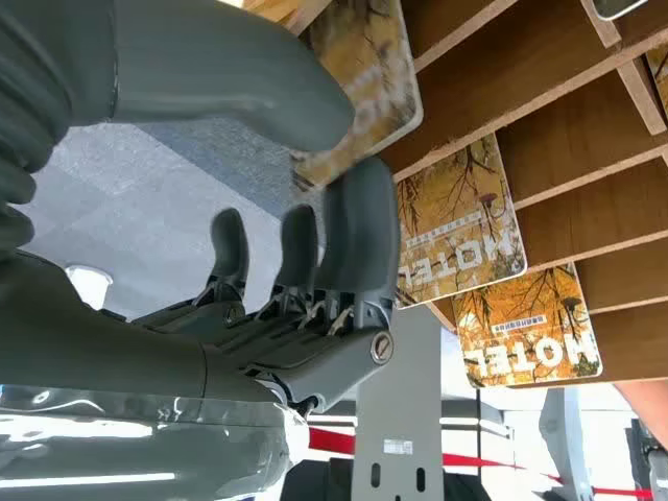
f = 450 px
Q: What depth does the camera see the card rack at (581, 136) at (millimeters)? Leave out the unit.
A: 152
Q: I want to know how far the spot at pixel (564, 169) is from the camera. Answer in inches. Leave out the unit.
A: 6.0
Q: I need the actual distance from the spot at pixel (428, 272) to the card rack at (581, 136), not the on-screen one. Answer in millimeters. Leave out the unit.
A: 76
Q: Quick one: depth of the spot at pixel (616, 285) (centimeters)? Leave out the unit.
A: 18.4
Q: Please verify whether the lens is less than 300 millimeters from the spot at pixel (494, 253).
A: Yes.
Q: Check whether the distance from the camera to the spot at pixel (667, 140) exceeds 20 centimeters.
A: No.
